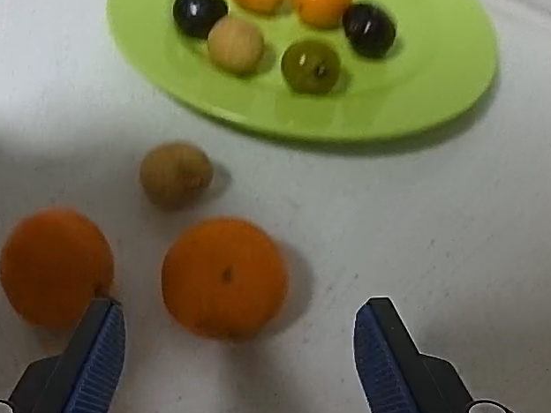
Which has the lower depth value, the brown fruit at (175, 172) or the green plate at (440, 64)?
brown fruit
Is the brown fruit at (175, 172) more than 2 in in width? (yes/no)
no
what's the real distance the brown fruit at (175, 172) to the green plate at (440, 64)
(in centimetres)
16
